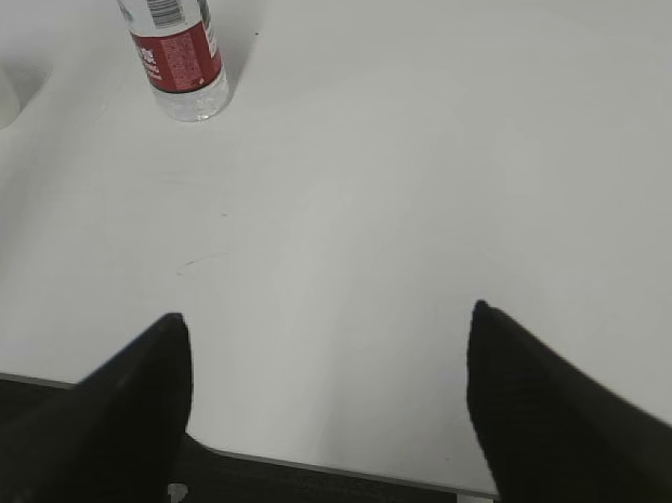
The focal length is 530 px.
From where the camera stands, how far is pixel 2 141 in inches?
17.54

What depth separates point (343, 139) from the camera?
0.44 metres

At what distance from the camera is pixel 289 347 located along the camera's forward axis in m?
0.34

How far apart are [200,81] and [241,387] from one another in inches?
9.47

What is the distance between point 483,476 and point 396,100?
11.97 inches

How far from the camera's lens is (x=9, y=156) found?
43.6 cm

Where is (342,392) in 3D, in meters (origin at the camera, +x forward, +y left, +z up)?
(0.323, -0.004, -0.085)

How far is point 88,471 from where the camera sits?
0.07 metres

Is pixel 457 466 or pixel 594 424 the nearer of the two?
pixel 594 424

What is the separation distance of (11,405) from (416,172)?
314 mm

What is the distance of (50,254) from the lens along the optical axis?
1.254 ft

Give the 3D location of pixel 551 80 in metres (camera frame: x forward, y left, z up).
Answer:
(0.467, -0.190, 0.151)

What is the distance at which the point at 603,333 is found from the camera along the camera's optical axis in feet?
1.11

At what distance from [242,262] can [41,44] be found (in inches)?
13.23

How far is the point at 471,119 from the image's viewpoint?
44.4cm

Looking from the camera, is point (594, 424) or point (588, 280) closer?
point (594, 424)

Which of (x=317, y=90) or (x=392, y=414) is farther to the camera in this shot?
(x=317, y=90)
